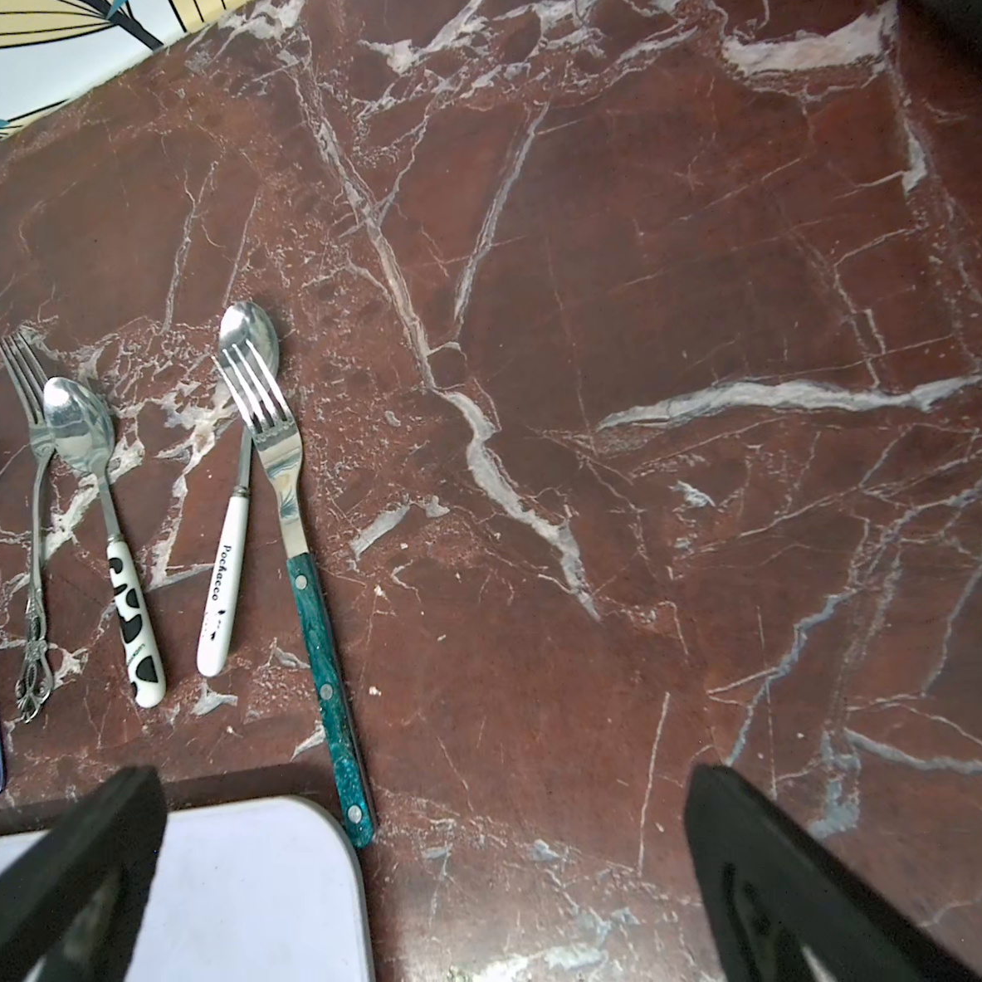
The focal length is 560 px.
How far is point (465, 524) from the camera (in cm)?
24.9
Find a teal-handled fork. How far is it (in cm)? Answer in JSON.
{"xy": [252, 385], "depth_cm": 28.7}
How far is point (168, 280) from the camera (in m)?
0.337
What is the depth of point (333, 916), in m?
0.229
